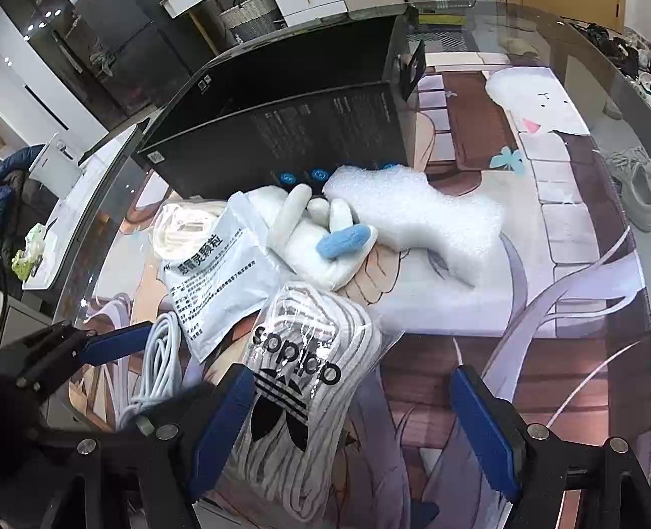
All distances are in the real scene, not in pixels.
distance from the spot at pixel <412, 196> to the spot at pixel <153, 102>? Use a full sentence.
The distance from the spot at pixel <412, 196> to the spot at pixel <153, 102> is 257.5 centimetres.
What's the straight distance from the spot at pixel <319, 111> over to the spot at pixel <264, 82>? Use a full sentence.
The distance separating the spot at pixel <319, 111> and the spot at pixel <264, 82> is roughly 14.8 centimetres.
Report the depth value at the spot at pixel <153, 102>. Use a full sentence.
The camera depth at the spot at pixel <153, 102> is 191.0 centimetres.
How far away from the viewer does the spot at pixel <412, 196> sit? Use a full sentence.
In camera coordinates, the spot at pixel <412, 196> has a depth of 14.3 centimetres.
What is the distance between the camera and the spot at pixel <304, 423>? Use a full sentence.
The distance from the camera to the spot at pixel <304, 423> comes out to 10.9 centimetres.
What distance separates the spot at pixel <215, 475> from the camera? Use a full sentence.
The camera depth at the spot at pixel <215, 475> is 6.8 centimetres.
The spot at pixel <319, 111> — depth? Use a full sentence.
The spot at pixel <319, 111> is at a depth of 13.6 centimetres.
